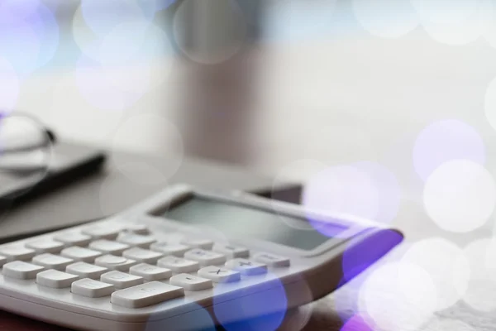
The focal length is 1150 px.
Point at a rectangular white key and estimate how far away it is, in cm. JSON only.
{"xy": [145, 295], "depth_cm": 34.0}
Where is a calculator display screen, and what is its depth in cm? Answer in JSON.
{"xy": [250, 223], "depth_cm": 42.3}
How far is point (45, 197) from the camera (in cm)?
45.2
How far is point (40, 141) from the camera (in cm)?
49.0
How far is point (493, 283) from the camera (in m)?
0.422
